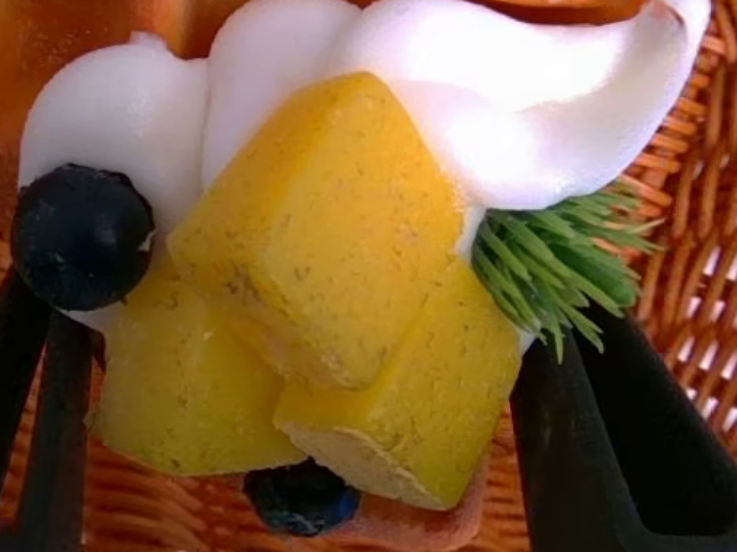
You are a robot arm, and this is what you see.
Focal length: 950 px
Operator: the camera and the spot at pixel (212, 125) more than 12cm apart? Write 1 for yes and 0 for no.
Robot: 0
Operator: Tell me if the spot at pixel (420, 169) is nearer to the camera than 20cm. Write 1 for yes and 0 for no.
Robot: 1
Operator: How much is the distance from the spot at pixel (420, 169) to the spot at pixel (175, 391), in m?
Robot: Approximately 0.034m.
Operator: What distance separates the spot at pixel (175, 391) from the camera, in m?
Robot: Depth: 0.098m.
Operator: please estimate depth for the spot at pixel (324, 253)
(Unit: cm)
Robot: It's 8.6cm away.
